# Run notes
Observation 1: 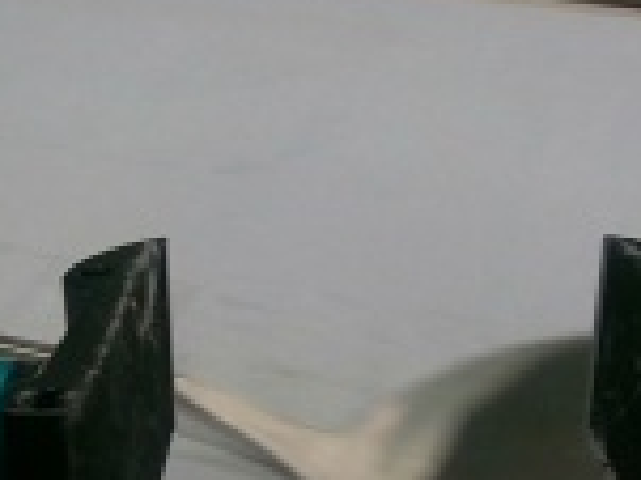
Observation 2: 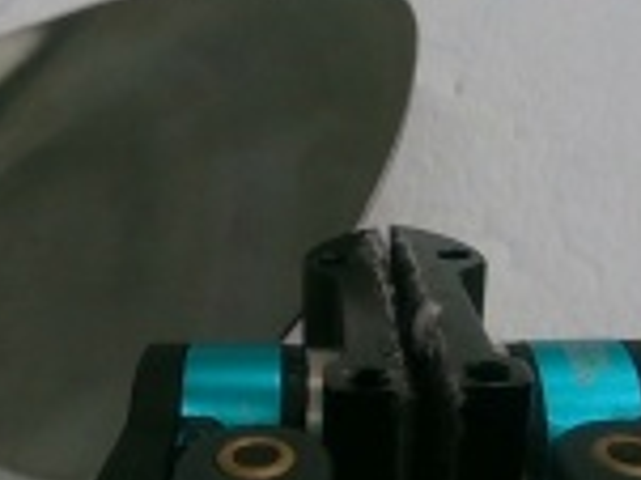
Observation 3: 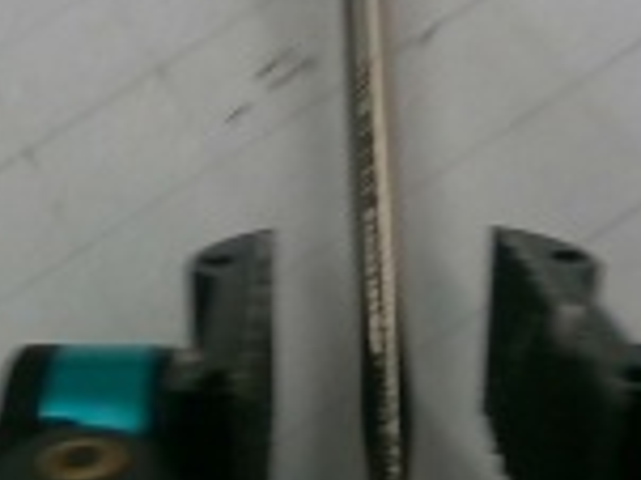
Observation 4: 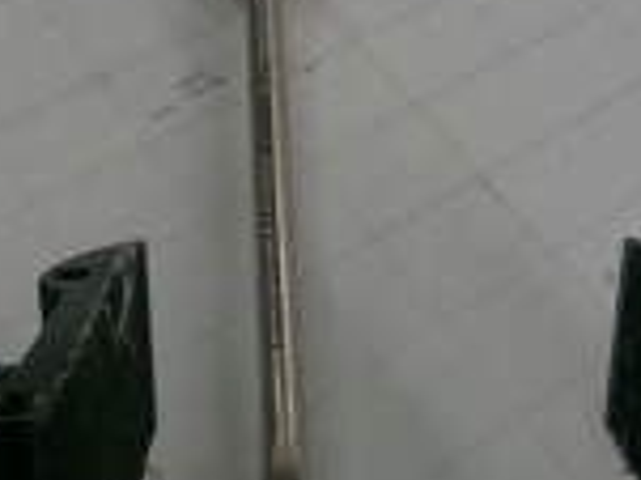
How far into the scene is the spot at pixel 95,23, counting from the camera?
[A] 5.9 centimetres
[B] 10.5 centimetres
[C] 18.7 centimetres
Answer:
C
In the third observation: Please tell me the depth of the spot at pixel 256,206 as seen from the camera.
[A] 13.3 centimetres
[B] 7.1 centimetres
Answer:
A
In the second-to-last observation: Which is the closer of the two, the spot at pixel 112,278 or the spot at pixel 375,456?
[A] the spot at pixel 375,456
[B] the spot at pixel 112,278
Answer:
A
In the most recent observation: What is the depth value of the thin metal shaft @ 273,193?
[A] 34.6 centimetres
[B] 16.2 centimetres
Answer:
B
